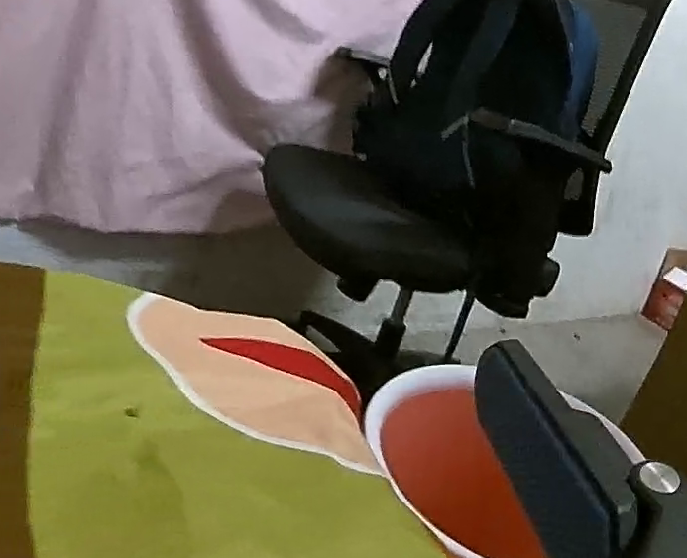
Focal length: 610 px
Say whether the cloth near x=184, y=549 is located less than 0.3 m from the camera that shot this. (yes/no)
Yes
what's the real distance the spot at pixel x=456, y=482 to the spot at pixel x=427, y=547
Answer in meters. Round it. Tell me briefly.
That's roughly 0.31 m.
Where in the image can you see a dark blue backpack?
x=472, y=143
